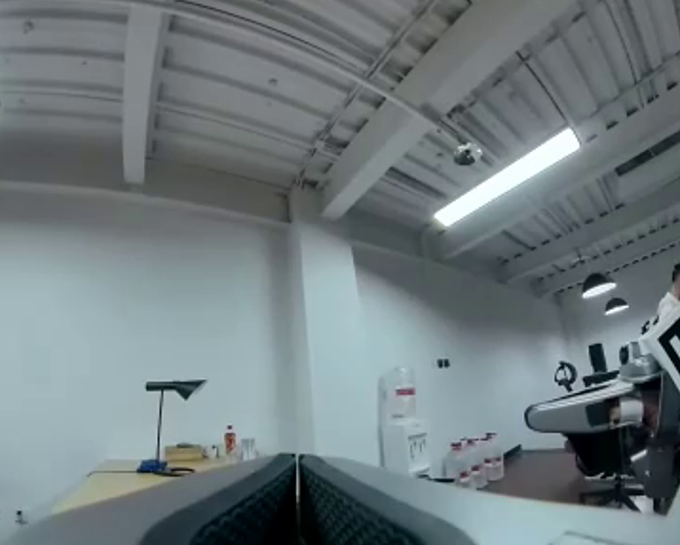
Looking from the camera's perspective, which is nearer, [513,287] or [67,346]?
[67,346]

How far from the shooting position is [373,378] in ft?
8.365

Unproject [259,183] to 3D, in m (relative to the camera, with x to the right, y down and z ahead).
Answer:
(-0.743, -0.864, 2.609)

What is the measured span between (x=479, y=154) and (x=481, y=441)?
9.440 feet

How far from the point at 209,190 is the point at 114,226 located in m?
0.838

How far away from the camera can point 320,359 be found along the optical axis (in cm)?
202.8

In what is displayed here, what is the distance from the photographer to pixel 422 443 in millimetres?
2183

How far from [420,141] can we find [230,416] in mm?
2712

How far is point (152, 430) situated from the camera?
55.14 inches

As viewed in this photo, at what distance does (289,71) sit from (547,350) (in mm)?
6692

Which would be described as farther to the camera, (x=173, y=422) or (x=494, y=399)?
(x=494, y=399)

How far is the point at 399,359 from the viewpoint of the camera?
2838 millimetres

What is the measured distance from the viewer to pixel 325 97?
196.9cm

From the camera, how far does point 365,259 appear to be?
3101 millimetres

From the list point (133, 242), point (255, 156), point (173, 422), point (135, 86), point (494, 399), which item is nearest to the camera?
point (135, 86)

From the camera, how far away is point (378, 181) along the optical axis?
2873 mm

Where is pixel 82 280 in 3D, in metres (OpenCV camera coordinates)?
(-1.737, -0.002, 1.481)

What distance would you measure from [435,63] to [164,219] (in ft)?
7.296

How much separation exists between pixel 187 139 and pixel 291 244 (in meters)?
1.249

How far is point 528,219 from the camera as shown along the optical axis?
373.2 cm

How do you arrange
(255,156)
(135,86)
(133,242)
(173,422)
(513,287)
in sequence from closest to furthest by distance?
1. (135,86)
2. (173,422)
3. (133,242)
4. (255,156)
5. (513,287)

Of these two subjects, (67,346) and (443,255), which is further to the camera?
(443,255)

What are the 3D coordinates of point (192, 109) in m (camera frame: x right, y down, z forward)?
(-1.017, -1.228, 1.793)
